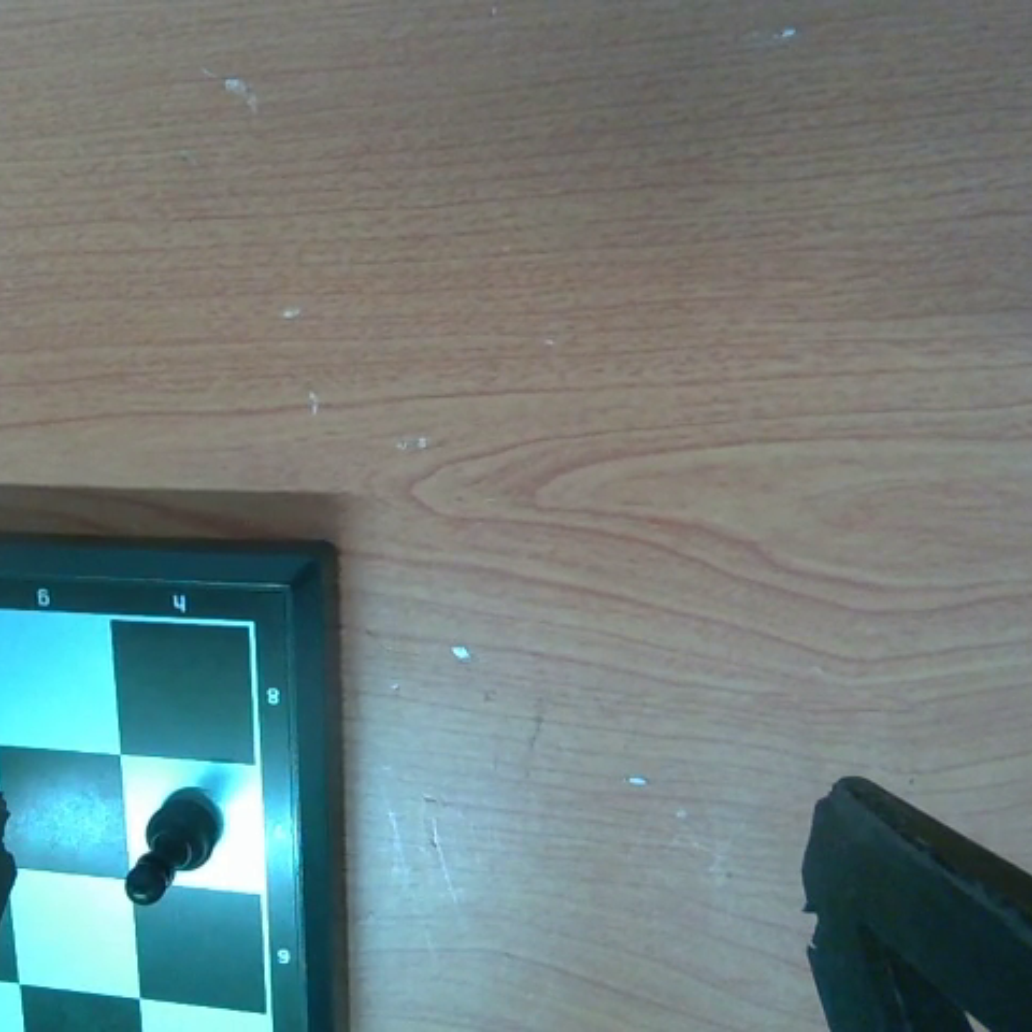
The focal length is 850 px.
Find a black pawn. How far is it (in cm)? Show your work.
Location: (183, 828)
Edge pixels: (127, 889), (211, 805)
Apparent size = sqrt((211 - 127)**2 + (889 - 805)**2) = 119 px
Physical size ~ 2.5 cm
Depth = focal length * physical size / apparent size = 850 * 2.5 / 119 = 17.9 cm
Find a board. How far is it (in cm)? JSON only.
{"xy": [117, 676], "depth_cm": 18.4}
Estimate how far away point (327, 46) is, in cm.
16.9
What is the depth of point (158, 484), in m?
0.192
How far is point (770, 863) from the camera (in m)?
0.185
